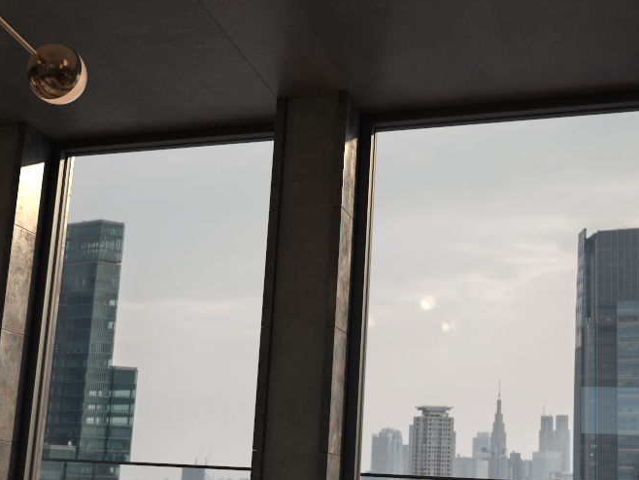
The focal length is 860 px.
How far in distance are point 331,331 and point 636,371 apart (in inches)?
55.6

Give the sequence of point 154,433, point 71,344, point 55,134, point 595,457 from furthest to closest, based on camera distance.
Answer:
point 55,134, point 71,344, point 154,433, point 595,457

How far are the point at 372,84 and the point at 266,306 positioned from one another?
3.96 feet

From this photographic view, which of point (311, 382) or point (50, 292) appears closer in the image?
point (311, 382)

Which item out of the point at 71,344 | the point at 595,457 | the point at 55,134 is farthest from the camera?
the point at 55,134

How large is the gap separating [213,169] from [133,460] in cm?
166

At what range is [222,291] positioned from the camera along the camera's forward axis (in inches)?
183

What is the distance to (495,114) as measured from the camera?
4424mm

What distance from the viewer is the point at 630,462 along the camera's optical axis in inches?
148

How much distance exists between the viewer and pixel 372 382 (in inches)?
167

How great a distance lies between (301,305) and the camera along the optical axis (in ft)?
13.7

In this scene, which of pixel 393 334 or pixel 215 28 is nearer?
pixel 215 28

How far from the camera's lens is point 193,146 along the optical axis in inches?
196

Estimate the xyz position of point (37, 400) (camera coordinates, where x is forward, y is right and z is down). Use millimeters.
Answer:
(4817, -1608, 912)

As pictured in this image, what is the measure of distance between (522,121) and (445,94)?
0.41m

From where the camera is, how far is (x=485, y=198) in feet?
14.2

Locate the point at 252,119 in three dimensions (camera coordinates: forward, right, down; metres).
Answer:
(4.81, -0.36, -0.65)

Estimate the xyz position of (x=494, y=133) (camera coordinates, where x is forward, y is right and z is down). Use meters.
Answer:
(4.42, 0.88, -0.53)

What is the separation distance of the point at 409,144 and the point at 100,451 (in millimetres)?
2341

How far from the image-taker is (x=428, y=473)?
4.01 metres

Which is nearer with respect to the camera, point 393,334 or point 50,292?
point 393,334

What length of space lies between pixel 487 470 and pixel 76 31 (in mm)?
2763

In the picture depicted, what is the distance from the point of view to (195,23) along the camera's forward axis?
3.91 metres
